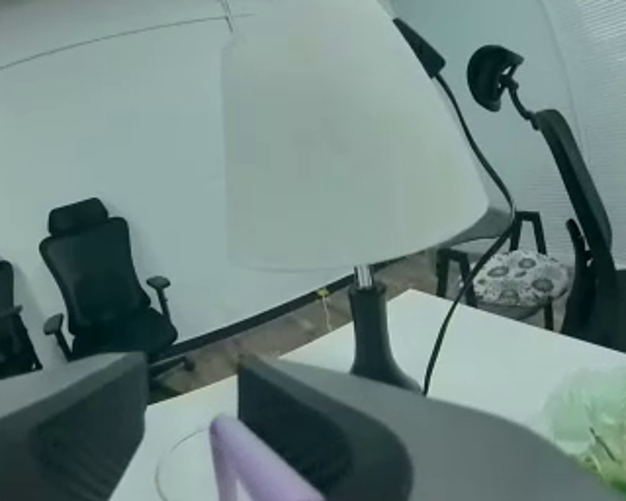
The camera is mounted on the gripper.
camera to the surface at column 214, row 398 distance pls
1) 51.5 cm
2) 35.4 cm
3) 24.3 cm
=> 2)
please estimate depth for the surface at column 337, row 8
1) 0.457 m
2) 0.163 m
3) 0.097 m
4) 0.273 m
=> 2)
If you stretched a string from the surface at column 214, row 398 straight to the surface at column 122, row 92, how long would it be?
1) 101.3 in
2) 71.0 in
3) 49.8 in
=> 2)
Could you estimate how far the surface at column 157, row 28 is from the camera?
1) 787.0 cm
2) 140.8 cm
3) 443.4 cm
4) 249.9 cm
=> 2)
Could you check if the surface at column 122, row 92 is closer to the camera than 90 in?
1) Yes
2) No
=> 1)
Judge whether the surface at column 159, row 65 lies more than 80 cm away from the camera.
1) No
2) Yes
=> 2)
